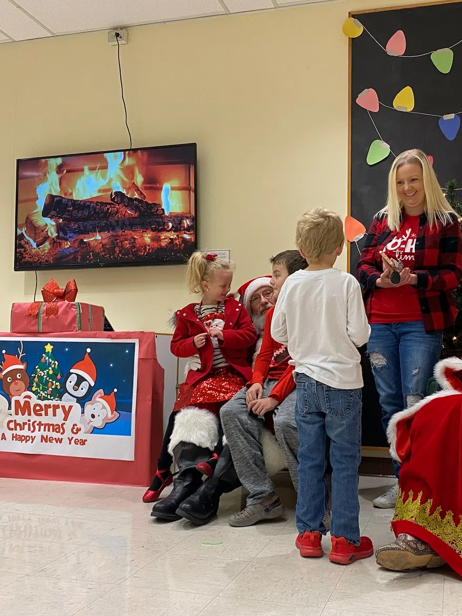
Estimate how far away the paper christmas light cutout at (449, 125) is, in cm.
352.7
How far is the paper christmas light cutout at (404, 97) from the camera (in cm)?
361.5
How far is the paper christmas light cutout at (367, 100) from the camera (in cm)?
367.6
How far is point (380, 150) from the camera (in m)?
3.63
